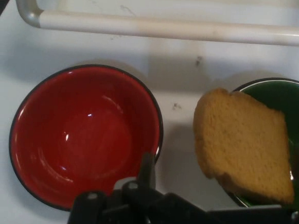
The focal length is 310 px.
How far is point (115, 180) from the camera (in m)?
0.350
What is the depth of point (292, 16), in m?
0.452
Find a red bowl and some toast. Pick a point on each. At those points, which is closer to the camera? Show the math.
Red bowl: pixel (85, 134), depth ≈ 37.3 cm
Toast: pixel (242, 145), depth ≈ 29.6 cm
Depths: 29.6 < 37.3
Answer: toast
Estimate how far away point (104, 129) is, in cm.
37.6
